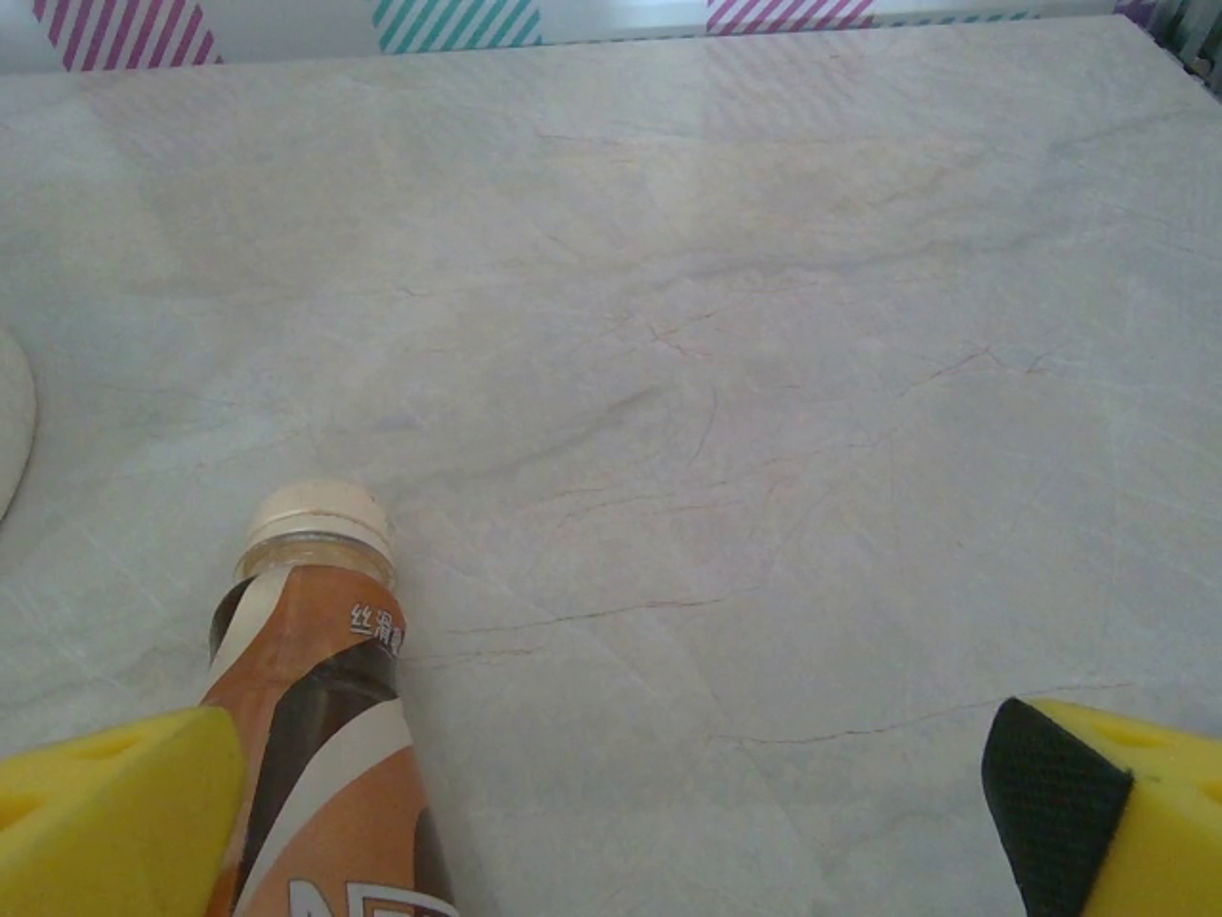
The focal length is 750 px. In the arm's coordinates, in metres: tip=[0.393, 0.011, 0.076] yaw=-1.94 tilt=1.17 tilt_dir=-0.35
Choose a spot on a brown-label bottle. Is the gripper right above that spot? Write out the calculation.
Brown-label bottle: at (316, 728)
Where the gripper would land: (626, 869)
Gap right in the image ≈ -0.048 m
Gap up in the image ≈ 0.011 m
Image right, in the arm's axes = (cos(yaw), sin(yaw)) = (cos(-1.94), sin(-1.94)) = (-0.361, -0.933)
Image up, in the arm's axes = (-sin(yaw), cos(yaw)) = (0.933, -0.361)
Move = gap right * image right + gap up * image up = -0.048 * (-0.361, -0.933) + 0.011 * (0.933, -0.361) = (0.028, 0.041) m
Target = tip + move = (0.393, 0.011) + (0.028, 0.041) = (0.421, 0.052) m
Length of the move = sqrt(0.028^2 + 0.041^2) = 0.050 m
Lined up (within 0.02 m)? 0.050 >= 0.02, so no
